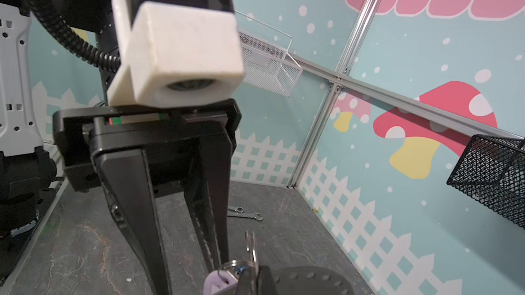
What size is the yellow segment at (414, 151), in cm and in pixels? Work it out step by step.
True size ≈ 9.7 cm
Opposite edges: (406, 175), (420, 137)
Size in the image = sqrt((420 - 406)^2 + (175 - 137)^2) = 40 px
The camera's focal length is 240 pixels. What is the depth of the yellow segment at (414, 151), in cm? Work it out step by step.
Distance = focal length * true size / size in the image = 240 * 9.7 / 40 = 58.2 cm
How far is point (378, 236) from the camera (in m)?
0.660
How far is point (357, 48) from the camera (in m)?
0.828
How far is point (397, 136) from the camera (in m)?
0.660
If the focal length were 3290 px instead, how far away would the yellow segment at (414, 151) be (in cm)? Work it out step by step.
Distance = focal length * true size / size in the image = 3290 * 9.7 / 40 = 797.8 cm
